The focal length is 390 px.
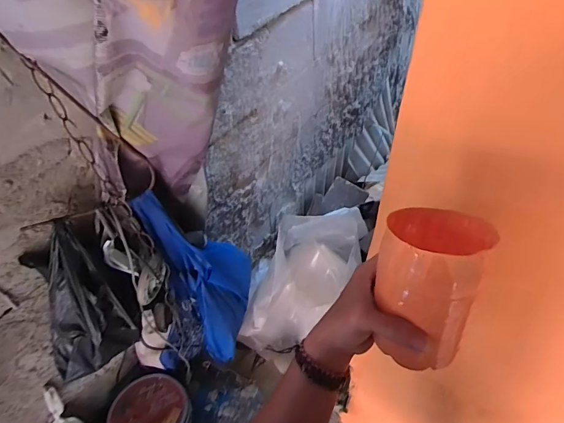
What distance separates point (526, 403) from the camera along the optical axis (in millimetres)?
618

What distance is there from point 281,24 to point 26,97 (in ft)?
2.22

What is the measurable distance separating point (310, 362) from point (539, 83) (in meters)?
0.32

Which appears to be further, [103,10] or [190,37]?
[190,37]

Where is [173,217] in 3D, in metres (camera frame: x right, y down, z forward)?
(-0.224, 0.013, 0.811)

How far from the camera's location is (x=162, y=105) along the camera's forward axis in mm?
544

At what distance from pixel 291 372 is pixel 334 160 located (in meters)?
1.36

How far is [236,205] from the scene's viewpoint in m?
1.20

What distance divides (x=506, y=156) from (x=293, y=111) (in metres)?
0.95

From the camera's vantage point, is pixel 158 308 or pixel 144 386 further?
pixel 144 386

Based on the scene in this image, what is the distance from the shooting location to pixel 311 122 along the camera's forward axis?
139.7 cm

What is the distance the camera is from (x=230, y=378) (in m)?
1.07

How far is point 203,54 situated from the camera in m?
0.41

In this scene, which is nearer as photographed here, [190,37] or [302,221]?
[190,37]

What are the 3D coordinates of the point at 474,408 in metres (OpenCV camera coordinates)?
(0.348, 0.355, 0.705)

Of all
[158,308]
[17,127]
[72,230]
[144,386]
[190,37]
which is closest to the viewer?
[190,37]

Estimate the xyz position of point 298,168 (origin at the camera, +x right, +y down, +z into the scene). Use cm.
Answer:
(6.3, -16.3, 147.2)

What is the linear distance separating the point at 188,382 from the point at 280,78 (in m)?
0.87

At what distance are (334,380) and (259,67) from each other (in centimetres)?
84.7

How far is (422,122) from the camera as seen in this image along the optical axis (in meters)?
0.40

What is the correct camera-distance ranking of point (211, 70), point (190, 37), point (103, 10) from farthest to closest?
point (211, 70) > point (190, 37) > point (103, 10)

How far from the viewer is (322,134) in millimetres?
1514

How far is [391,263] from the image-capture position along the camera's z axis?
12.97 inches
